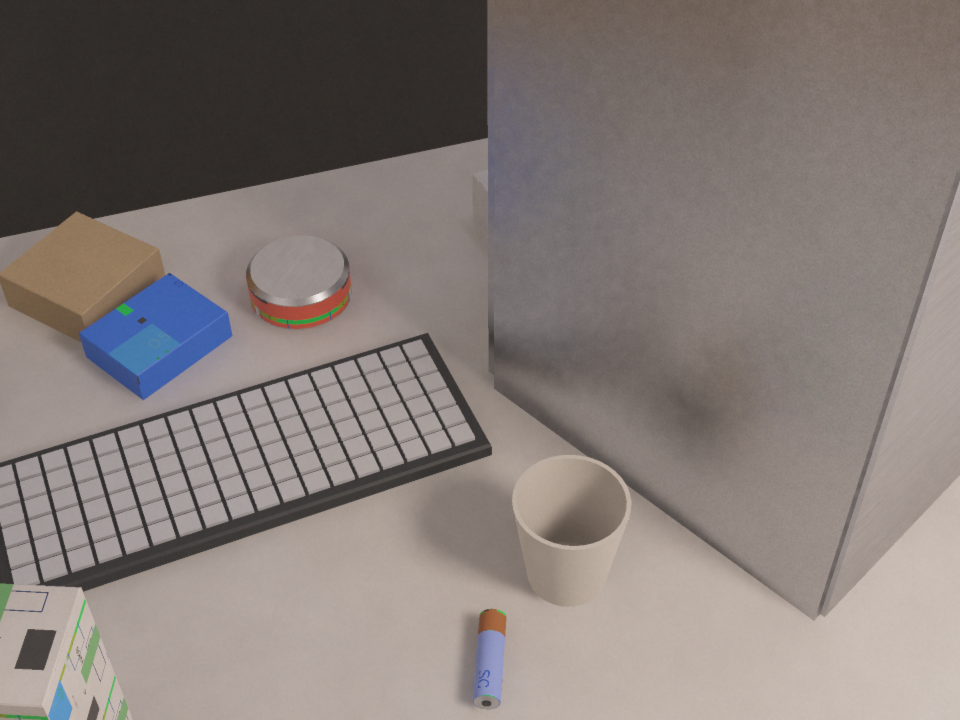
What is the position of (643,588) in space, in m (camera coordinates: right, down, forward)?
(0.113, 0.158, 0.934)

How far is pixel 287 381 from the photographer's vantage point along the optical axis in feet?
3.446

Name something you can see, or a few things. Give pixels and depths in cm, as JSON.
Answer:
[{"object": "cup", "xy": [570, 517], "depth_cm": 94.1}, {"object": "box", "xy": [79, 274], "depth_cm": 110.1}]

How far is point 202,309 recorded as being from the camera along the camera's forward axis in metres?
1.085

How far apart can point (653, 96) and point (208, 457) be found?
443 millimetres

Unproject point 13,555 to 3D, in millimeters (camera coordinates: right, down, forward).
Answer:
(-323, 135, 935)

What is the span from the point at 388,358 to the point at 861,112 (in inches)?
19.51

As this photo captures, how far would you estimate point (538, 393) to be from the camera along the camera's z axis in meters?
1.017

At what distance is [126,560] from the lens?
36.83 inches

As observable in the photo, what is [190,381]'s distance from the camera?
3.510ft

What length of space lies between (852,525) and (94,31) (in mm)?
1008

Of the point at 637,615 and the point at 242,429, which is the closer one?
the point at 637,615

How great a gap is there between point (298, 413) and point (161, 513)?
0.131 m

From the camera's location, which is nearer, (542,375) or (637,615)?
(637,615)

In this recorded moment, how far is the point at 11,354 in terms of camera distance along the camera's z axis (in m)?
1.091

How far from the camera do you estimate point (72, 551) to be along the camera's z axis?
93.7 centimetres

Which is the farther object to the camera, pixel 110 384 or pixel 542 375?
pixel 110 384

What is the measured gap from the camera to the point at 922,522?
971 mm
